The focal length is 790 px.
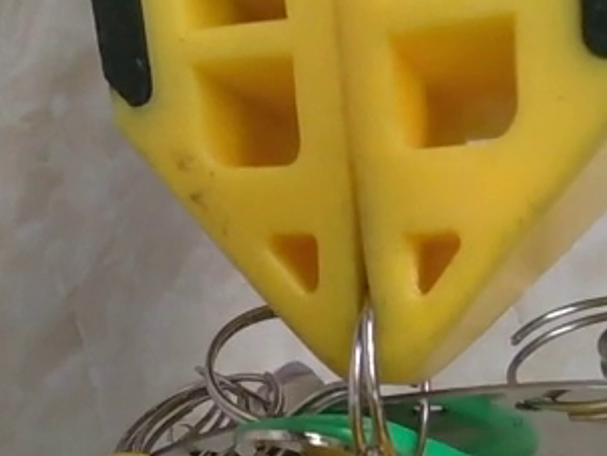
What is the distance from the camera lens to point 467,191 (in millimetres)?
68

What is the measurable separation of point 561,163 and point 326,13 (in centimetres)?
2.3

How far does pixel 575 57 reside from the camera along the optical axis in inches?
2.48

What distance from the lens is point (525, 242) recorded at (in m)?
0.070

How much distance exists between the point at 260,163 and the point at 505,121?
2.5cm

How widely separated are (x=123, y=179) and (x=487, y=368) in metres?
0.204

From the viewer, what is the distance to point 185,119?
76 mm

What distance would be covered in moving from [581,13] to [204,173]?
0.117ft

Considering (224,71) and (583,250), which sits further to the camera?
(583,250)

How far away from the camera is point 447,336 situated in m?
0.075

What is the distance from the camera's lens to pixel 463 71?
0.074m

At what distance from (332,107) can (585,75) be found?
21mm

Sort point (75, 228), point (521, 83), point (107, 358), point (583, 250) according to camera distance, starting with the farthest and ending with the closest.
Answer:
point (75, 228) > point (107, 358) > point (583, 250) > point (521, 83)

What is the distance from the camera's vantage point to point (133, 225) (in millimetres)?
393

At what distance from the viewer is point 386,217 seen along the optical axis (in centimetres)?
7.1

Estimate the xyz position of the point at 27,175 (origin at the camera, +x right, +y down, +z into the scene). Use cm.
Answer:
(-15.5, -2.9, 43.0)

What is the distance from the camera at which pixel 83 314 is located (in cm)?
38.0

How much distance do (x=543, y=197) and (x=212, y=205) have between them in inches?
1.19

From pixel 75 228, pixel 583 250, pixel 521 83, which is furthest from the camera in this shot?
pixel 75 228

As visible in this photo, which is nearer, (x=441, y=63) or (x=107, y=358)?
(x=441, y=63)

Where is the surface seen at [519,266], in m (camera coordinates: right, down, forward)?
(0.019, 0.003, 0.074)

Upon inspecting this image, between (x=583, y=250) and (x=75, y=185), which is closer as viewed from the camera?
(x=583, y=250)

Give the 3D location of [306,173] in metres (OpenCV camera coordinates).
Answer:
(0.000, -0.005, 0.073)
